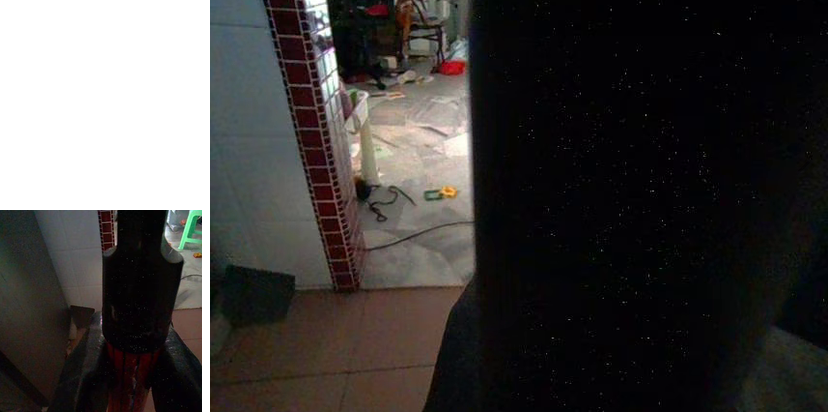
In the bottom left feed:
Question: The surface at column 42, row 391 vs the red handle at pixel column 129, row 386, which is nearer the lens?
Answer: red handle at pixel column 129, row 386

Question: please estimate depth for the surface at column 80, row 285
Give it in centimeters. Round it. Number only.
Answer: 111

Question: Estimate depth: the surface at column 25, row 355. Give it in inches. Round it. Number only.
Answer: 23

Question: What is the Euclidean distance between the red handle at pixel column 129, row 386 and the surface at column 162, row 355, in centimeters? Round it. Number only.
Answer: 2

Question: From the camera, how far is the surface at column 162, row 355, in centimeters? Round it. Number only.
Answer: 6

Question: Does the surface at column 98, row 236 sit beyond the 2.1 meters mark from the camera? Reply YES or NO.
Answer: NO.

